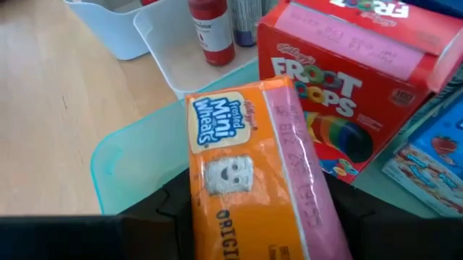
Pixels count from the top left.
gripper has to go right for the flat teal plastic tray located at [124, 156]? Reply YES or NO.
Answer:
NO.
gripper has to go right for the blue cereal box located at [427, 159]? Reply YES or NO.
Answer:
YES.
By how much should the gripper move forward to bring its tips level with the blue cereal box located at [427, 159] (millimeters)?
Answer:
26 millimeters.
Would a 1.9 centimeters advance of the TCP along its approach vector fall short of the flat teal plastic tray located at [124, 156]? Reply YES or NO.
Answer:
YES.
